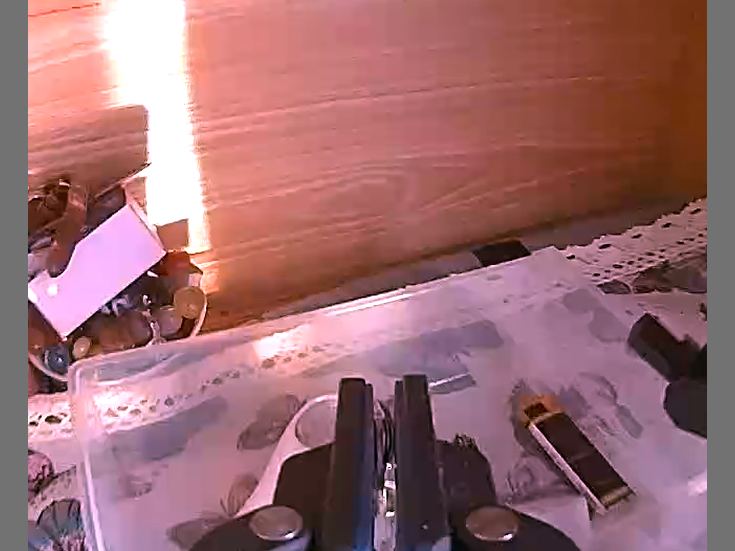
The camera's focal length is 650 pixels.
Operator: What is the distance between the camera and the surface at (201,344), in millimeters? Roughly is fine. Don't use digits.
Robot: Two hundred seventy-eight millimetres.
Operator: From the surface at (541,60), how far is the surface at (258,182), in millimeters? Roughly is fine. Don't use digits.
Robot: Two hundred fifteen millimetres.
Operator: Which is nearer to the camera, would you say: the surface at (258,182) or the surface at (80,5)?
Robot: The surface at (80,5).
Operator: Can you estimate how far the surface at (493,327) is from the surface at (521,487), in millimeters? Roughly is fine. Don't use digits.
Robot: One hundred twenty-one millimetres.
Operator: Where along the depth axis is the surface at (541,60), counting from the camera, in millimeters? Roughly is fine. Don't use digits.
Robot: Four hundred twenty-three millimetres.
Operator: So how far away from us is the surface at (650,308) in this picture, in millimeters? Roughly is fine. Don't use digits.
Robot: Four hundred one millimetres.
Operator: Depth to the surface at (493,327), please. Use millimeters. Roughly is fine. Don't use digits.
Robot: Three hundred ninety-four millimetres.
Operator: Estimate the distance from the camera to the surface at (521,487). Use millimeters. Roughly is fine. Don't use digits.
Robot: Two hundred ninety-eight millimetres.
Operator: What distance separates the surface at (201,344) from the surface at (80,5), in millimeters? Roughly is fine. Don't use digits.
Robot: One hundred eighty-five millimetres.
